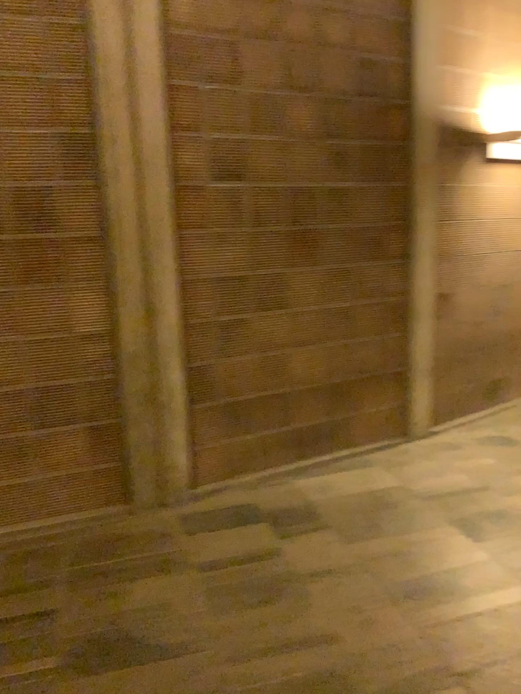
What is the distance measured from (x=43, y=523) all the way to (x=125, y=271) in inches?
56.4

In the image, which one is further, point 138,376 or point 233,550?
point 138,376

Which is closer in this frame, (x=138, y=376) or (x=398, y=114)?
(x=138, y=376)

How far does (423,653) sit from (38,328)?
2.28m

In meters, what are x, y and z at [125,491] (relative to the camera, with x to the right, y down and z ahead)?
(-0.77, 0.82, 3.27)

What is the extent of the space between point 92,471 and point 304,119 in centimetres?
236

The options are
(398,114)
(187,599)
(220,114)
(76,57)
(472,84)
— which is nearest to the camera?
(187,599)

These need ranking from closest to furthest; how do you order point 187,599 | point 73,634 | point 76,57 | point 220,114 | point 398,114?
point 73,634
point 187,599
point 76,57
point 220,114
point 398,114

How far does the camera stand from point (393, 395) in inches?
161

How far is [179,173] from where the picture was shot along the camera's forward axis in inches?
122

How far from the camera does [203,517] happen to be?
321cm

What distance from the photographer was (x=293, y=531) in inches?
119

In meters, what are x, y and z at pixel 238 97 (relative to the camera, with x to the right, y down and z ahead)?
(-0.13, -1.37, 3.20)

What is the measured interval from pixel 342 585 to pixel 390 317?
197 centimetres

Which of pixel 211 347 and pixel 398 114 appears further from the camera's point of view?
pixel 398 114

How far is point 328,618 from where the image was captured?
2340 mm

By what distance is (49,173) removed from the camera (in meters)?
2.86

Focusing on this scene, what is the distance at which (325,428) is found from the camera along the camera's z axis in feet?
12.6

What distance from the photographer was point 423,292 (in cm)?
403

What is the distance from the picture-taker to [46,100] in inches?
110

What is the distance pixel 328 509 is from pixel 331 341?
3.53 ft

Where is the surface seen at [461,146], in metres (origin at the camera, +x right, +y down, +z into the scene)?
(1.41, -1.40, 4.08)

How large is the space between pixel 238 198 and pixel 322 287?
787 millimetres
